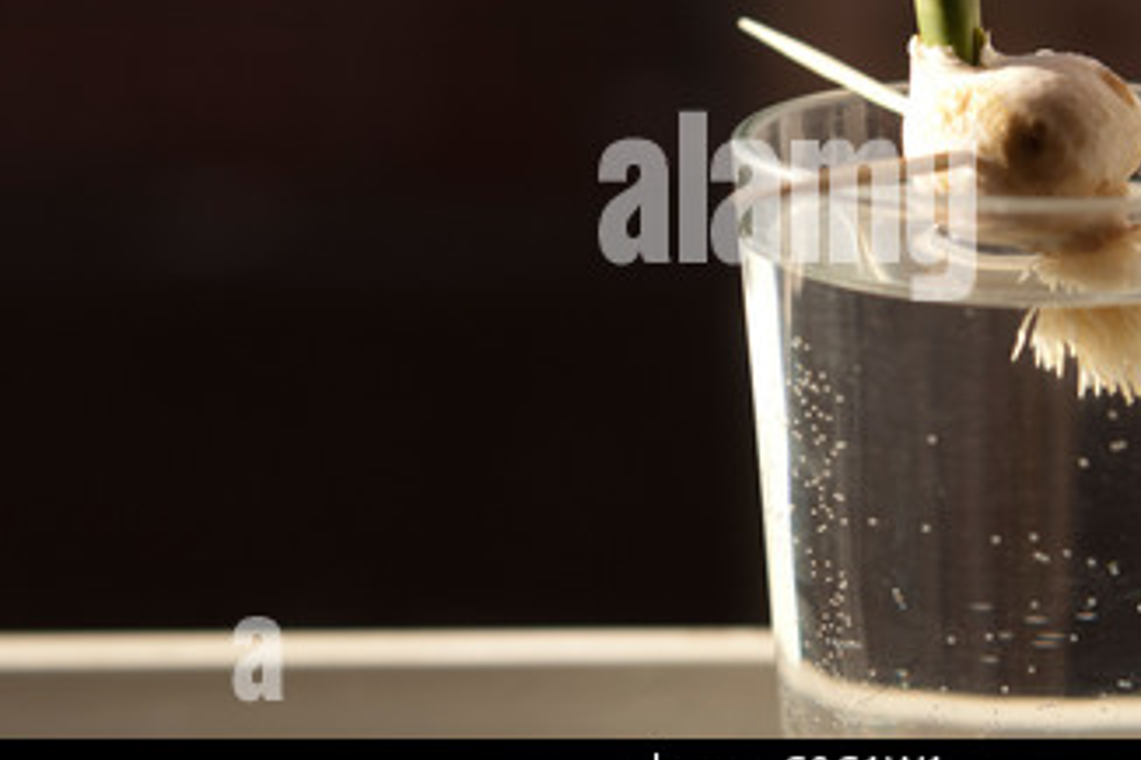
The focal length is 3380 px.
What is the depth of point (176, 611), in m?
0.54
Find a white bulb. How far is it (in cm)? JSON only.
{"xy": [1027, 120], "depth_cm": 38.7}
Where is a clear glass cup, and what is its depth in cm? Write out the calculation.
Pixel: (1030, 432)
Edges: (1023, 201), (1044, 733)
Size in pixels = √((1044 − 1023)² + (733 − 201)²) = 532 px
True size ≈ 6.4 cm
Depth = focal length × true size / size in pixels = 3380 × 6.4 / 532 = 40.7 cm
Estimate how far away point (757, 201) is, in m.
0.41
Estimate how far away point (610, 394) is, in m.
0.54
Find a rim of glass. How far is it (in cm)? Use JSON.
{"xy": [1090, 204], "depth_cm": 38.4}
